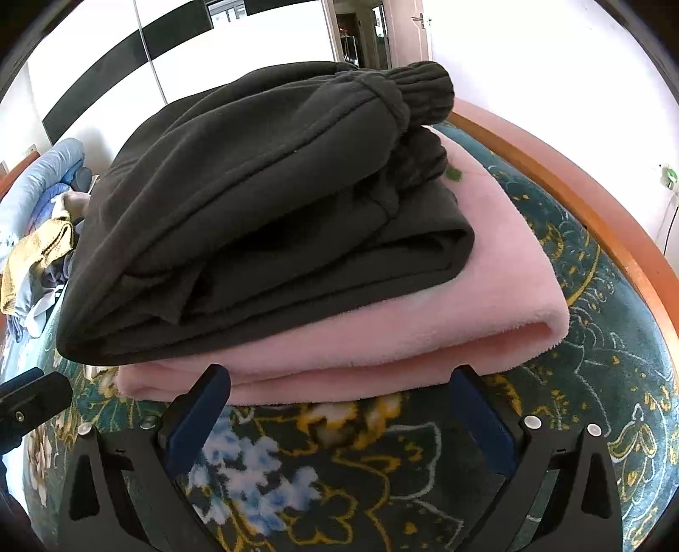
### If I drew a straight line from pixel <262, 140> to the pink folded blanket located at <488, 306>, how long would it be?
Roughly 4.0 inches.

### the depth at the dark folded garment located at <263, 204>?
2.9 inches, roughly.

### What is the depth value of pixel <387, 121>?
I'd estimate 2.8 inches.

### From the camera's point of view, is pixel <473, 302> more than 1.8 inches away?
yes

### Which is closer: pixel <406, 100>, pixel <248, 426>?
The nearer one is pixel <406, 100>.

### Need depth of the pink folded blanket located at <488, 306> from the camera.
It's 3.5 inches away.

### Tell me how far into the scene pixel <297, 364> sits, measured from the camera.
About 4.2 inches from the camera.

